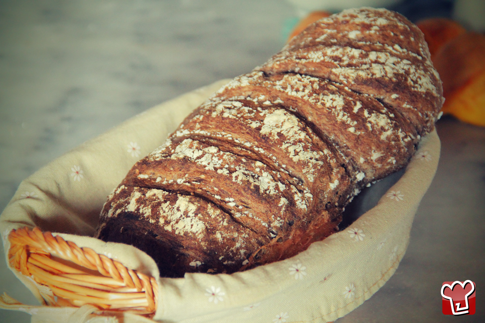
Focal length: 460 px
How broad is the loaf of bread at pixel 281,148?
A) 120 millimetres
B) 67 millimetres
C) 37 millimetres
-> A)
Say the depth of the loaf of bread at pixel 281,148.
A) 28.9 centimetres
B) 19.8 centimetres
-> A)
